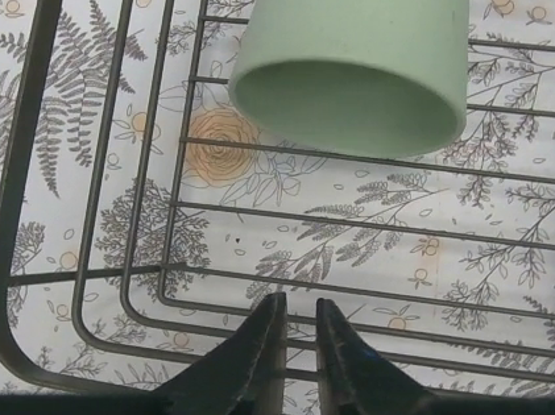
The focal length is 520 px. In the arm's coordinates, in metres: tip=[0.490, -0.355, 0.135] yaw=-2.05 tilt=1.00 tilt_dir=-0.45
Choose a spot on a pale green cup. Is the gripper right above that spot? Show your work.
Pale green cup: at (343, 77)
Going straight down, the gripper lands at: (313, 310)
Offset right in the image ≈ 0.013 m
Offset up in the image ≈ 0.100 m
Image right, in the arm's axes = (cos(yaw), sin(yaw)) = (cos(-2.05), sin(-2.05)) = (-0.461, -0.887)
Image up, in the arm's axes = (-sin(yaw), cos(yaw)) = (0.887, -0.461)
Move = offset right × image right + offset up × image up = 0.013 × (-0.461, -0.887) + 0.100 × (0.887, -0.461) = (0.083, -0.058) m
Target = tip + move = (0.490, -0.355) + (0.083, -0.058) = (0.573, -0.413) m
Length of the move = √(0.083² + (-0.058)²) = 0.101 m
Lined up (within 0.02 m)? 0.101 ≥ 0.02, so no
